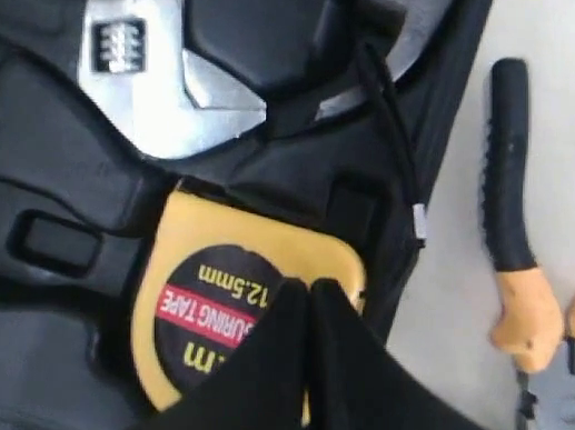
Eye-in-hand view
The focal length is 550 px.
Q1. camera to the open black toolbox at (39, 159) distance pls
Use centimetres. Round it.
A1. 16

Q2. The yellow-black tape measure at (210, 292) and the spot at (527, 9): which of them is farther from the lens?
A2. spot at (527, 9)

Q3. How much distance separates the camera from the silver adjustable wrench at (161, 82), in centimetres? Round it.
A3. 16

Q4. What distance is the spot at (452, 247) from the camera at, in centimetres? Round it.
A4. 18

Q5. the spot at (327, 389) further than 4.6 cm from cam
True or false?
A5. True.

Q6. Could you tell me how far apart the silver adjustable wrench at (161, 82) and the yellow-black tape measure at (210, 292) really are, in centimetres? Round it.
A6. 6

